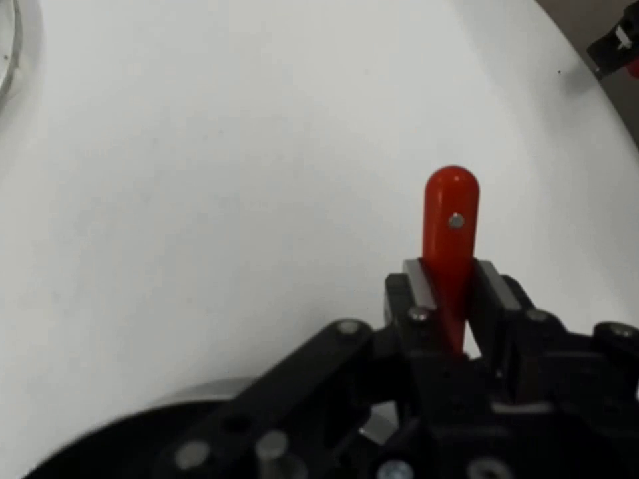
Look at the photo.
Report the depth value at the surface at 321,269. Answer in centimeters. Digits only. 31.5
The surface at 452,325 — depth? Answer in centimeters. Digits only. 16.0
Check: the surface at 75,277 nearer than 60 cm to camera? Yes
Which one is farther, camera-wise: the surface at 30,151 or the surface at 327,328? surface at 30,151
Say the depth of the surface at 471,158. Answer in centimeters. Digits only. 31.8
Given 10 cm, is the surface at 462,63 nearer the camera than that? No
